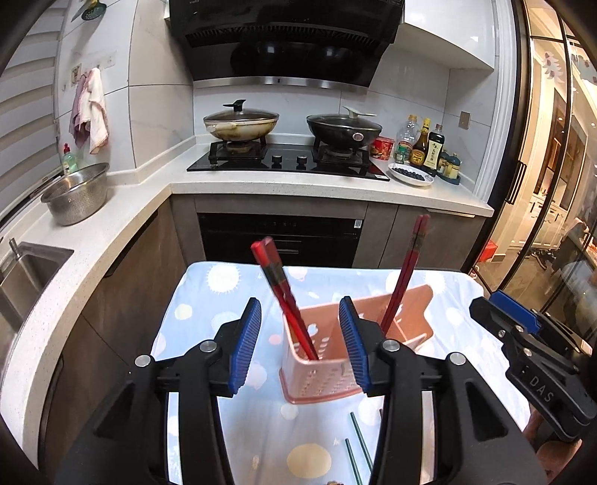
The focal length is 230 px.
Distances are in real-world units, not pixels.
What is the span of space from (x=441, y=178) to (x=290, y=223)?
0.823m

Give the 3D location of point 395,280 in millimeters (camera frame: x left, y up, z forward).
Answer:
(-197, -79, 436)

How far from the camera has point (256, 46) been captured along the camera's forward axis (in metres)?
0.733

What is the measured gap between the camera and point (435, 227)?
81.2 cm

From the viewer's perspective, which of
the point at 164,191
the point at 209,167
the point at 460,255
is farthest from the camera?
the point at 460,255

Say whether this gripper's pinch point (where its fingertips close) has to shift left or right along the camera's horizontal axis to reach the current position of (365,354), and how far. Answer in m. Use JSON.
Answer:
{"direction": "right", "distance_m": 0.025}

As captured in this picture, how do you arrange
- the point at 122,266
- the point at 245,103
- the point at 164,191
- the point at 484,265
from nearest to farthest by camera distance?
the point at 122,266 < the point at 164,191 < the point at 245,103 < the point at 484,265

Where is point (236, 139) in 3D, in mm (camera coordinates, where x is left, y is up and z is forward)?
(244, 401, 812)

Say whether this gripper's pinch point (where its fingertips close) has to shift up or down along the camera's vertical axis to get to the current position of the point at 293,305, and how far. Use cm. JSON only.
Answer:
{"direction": "down", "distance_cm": 2.2}

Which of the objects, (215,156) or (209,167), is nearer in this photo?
(209,167)

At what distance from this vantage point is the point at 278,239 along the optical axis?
2.734ft

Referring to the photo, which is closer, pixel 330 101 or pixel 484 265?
pixel 330 101

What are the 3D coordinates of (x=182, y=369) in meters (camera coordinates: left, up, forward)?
(0.040, -0.044, 0.062)

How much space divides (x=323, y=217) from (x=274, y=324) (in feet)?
1.623

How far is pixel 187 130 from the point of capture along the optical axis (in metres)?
1.001

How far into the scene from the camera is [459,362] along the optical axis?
2.37 inches

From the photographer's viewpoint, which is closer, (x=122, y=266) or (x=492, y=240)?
(x=122, y=266)

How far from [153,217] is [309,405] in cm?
62.4

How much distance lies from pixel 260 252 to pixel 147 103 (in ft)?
2.779

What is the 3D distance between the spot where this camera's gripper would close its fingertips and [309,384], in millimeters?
139

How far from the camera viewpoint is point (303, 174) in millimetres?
761

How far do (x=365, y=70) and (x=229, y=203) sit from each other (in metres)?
0.882

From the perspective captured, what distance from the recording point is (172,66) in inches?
26.00

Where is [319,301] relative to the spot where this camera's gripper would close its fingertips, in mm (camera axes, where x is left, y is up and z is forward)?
(-37, -70, 267)

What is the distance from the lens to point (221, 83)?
90.8 cm

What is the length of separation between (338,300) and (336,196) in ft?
1.337

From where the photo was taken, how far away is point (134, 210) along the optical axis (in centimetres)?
50.4
